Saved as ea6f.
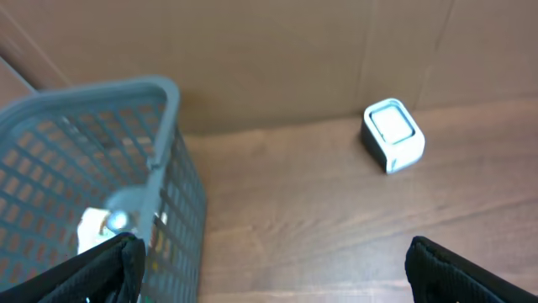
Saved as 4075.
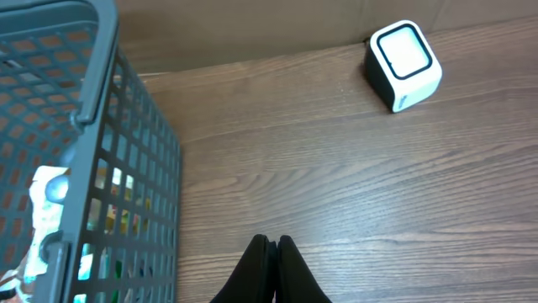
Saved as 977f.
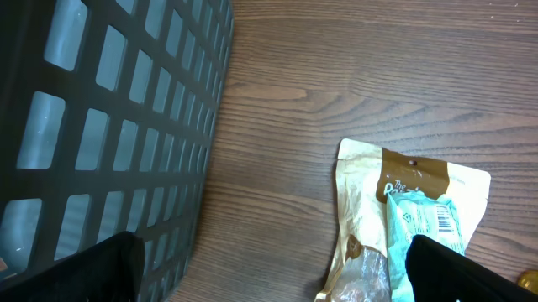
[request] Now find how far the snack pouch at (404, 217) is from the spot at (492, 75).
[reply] 19.1 cm
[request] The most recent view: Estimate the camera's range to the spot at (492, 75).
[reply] 28.9 cm
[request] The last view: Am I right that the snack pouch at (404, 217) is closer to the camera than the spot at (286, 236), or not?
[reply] Yes
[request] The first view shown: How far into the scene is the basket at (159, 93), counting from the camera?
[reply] 40.4 cm
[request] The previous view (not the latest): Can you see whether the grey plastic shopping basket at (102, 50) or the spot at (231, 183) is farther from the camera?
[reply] The spot at (231, 183)
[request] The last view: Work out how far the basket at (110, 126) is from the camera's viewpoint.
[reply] 12.1 cm
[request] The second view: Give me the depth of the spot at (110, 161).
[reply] 25.0 cm
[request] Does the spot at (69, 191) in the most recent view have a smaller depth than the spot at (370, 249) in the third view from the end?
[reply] Yes
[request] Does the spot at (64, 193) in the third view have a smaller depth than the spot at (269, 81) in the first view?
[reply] Yes
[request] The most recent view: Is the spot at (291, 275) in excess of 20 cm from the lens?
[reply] Yes
